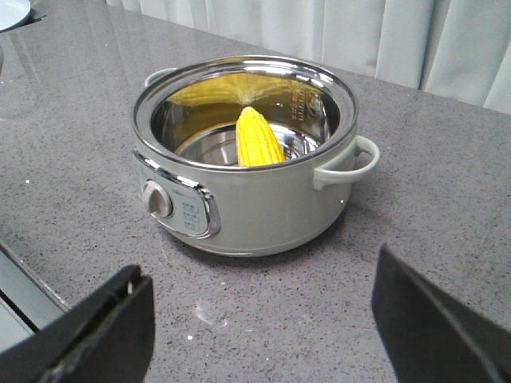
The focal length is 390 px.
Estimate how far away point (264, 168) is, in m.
0.332
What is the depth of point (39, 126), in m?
0.650
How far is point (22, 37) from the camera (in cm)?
97.1
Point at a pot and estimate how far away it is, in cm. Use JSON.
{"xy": [224, 207], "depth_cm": 35.5}
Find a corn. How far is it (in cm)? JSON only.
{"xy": [258, 147], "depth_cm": 42.5}
